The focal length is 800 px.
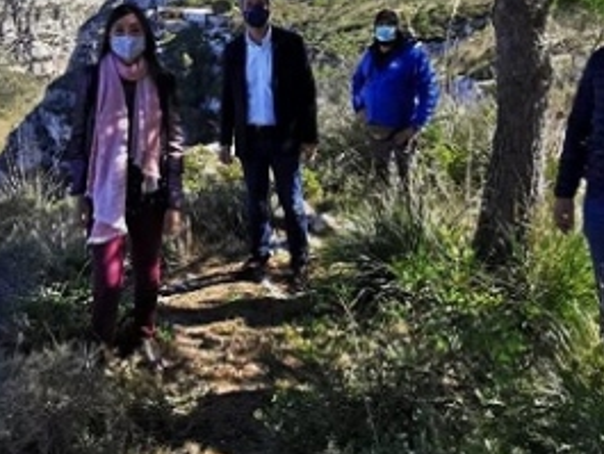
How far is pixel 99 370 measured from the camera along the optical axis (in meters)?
3.50

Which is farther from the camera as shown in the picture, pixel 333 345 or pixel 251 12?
pixel 251 12

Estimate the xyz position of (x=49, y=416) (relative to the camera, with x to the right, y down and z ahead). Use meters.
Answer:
(-1.02, 0.76, 3.14)

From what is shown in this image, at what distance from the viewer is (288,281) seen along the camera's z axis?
5188mm

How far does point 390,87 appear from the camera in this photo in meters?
5.66

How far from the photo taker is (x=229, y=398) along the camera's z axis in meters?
3.79

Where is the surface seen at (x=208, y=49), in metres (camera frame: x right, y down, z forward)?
(-4.03, -7.59, 33.81)

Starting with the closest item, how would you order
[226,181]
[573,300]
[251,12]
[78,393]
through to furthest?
[78,393] → [573,300] → [251,12] → [226,181]

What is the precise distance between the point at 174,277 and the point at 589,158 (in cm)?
298

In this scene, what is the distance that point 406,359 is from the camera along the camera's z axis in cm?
311

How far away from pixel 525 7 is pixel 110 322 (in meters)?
2.60

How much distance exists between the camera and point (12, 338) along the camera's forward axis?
13.3 feet

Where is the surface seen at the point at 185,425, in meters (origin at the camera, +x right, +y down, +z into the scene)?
(-0.53, 0.90, 3.58)

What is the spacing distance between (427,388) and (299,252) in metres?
2.18

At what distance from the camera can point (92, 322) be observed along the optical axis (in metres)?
3.96

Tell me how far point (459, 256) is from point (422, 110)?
5.41 ft

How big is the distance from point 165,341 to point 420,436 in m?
2.04

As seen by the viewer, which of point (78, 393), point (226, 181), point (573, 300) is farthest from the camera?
point (226, 181)

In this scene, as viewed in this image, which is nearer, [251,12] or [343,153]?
[251,12]

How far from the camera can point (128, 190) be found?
391cm

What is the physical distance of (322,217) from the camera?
6462 millimetres

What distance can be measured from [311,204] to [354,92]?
115 cm

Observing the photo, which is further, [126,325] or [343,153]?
[343,153]
